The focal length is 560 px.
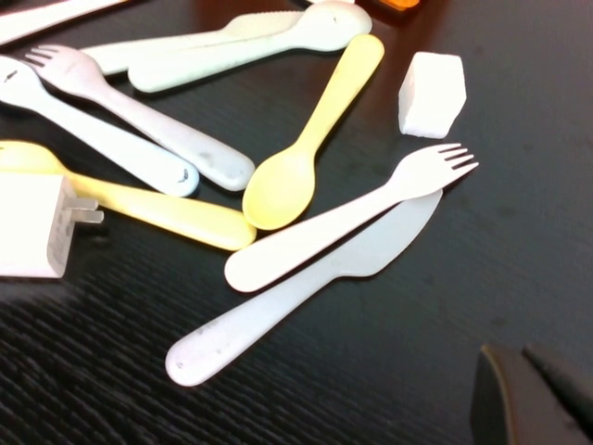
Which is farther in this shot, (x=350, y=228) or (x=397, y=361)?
(x=350, y=228)

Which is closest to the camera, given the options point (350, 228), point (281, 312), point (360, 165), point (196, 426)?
point (196, 426)

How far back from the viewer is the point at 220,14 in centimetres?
36.3

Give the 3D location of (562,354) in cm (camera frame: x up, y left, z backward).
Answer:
(-5.9, -13.2, -27.8)

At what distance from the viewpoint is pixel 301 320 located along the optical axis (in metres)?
0.273

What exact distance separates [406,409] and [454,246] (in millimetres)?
91

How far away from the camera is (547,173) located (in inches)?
12.93

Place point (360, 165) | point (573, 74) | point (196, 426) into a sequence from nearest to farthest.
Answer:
point (196, 426), point (360, 165), point (573, 74)

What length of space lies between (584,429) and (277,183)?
0.224 meters

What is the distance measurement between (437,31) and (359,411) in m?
0.252

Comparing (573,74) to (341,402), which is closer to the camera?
(341,402)

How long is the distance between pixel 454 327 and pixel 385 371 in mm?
43

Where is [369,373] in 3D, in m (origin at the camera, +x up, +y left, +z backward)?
(-0.065, -0.035, -0.264)

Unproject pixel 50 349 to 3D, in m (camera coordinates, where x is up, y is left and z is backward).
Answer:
(-0.052, 0.110, -0.256)

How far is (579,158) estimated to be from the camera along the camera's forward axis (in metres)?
0.336

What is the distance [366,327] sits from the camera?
274 millimetres

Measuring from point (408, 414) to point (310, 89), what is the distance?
0.194m

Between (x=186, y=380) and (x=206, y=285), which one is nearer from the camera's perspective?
(x=186, y=380)

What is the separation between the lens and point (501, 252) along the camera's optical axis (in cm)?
30.1

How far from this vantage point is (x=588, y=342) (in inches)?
11.13

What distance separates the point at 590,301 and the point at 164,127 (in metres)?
0.243

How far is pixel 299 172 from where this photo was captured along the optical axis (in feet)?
0.984

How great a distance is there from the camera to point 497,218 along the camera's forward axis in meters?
0.311
